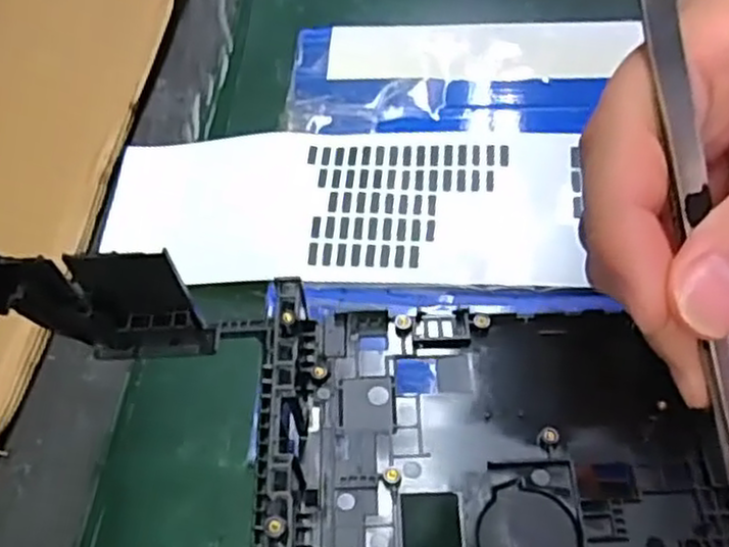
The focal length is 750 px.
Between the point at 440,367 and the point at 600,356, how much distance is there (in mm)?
39

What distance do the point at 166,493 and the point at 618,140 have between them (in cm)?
17.5

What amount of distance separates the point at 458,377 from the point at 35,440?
15.8 cm

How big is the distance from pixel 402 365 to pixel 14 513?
0.15m

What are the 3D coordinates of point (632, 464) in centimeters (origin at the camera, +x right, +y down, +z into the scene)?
(6.1, 4.3, 16.3)

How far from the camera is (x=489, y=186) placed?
0.903ft

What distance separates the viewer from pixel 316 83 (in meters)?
0.31

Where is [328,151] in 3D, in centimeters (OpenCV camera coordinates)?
(-1.3, -4.5, 29.0)

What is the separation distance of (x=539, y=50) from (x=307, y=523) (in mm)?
225

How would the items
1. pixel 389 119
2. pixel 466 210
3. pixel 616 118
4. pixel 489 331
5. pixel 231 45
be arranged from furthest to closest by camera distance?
1. pixel 231 45
2. pixel 389 119
3. pixel 466 210
4. pixel 489 331
5. pixel 616 118

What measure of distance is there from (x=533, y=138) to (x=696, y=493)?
160mm

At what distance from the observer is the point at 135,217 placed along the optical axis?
0.29 metres

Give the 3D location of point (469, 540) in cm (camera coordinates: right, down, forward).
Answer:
(2.2, 5.7, 15.4)

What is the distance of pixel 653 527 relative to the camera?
154mm

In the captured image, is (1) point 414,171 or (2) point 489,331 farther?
(1) point 414,171

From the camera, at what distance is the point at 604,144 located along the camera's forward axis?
0.504 ft

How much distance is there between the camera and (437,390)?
17.6 cm

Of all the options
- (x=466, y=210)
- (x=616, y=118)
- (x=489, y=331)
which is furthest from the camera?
(x=466, y=210)

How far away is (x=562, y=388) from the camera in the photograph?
0.17 metres

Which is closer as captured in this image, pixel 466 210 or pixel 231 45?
pixel 466 210

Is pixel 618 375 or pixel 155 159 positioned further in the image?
pixel 155 159

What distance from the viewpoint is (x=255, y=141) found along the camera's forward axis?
29.9cm

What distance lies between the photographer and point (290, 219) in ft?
0.91
